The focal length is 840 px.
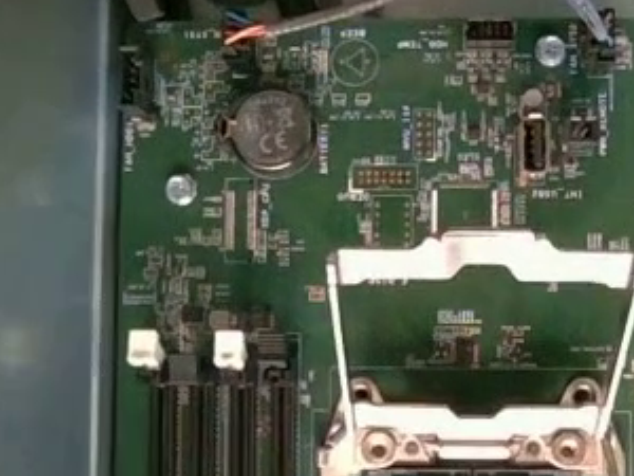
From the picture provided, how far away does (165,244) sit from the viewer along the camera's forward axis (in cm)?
22.1

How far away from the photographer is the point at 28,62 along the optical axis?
7.31 inches

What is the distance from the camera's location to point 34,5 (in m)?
0.19

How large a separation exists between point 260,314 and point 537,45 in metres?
0.10

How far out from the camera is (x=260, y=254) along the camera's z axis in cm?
21.7

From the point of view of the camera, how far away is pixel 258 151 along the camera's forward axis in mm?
214

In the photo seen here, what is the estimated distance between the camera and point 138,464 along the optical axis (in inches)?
8.47

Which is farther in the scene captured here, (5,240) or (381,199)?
(381,199)

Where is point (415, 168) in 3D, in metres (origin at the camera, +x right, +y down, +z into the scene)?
(0.025, -0.018, 0.212)

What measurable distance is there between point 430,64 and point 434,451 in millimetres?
97

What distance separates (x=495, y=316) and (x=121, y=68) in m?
0.11

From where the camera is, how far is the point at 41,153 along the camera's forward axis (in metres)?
0.19

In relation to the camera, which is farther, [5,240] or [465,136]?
[465,136]

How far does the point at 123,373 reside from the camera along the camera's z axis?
21.8 centimetres

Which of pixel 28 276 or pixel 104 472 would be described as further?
pixel 104 472

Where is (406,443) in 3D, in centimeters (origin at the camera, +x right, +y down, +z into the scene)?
(2.2, 5.0, 20.1)

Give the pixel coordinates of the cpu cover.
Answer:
(482,254)

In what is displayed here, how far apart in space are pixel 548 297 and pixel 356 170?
5.8 cm
